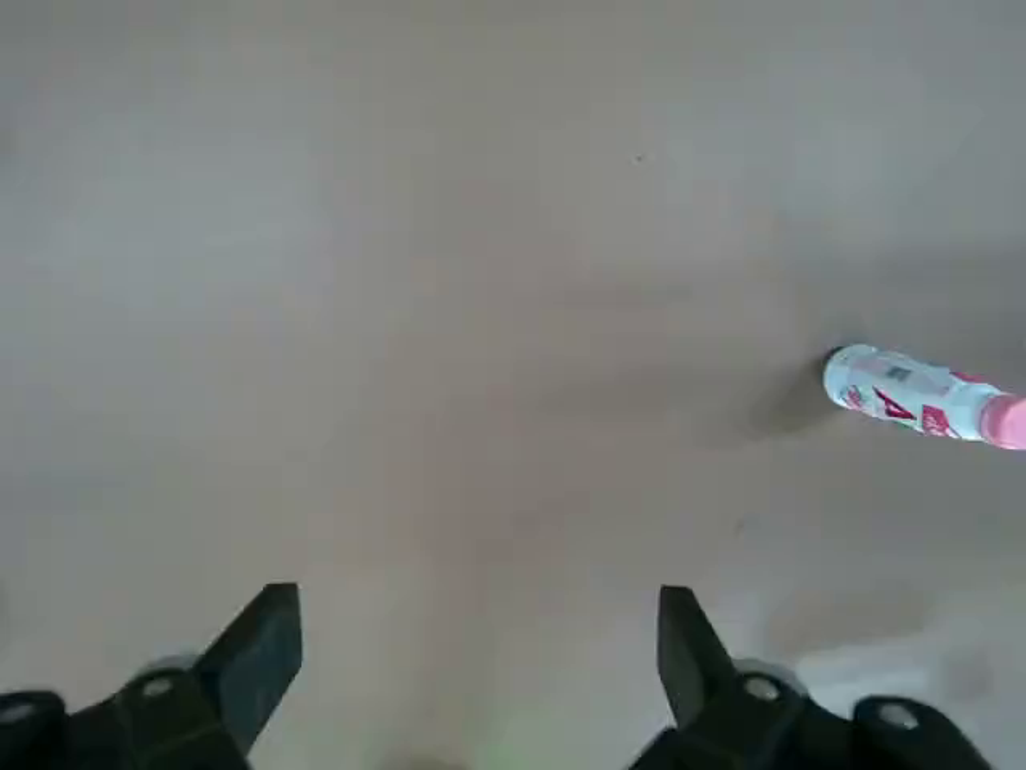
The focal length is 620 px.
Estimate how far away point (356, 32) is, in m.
0.523
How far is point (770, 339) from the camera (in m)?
0.631
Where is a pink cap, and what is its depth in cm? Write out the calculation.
Position in the image: (1002, 421)
Opposite edges: (1002, 395), (1002, 446)
Apparent size = 446 - 395 = 51 px
Actual size ≈ 3.9 cm
Distance = focal length * actual size / apparent size = 620 * 3.9 / 51 = 47.4 cm
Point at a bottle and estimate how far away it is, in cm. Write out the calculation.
Position in the image: (888, 385)
Opposite edges: (918, 431), (937, 366)
Apparent size = sqrt((937 - 918)^2 + (431 - 366)^2) = 68 px
Actual size ≈ 5.7 cm
Distance = focal length * actual size / apparent size = 620 * 5.7 / 68 = 52.0 cm
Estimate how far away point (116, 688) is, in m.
0.628
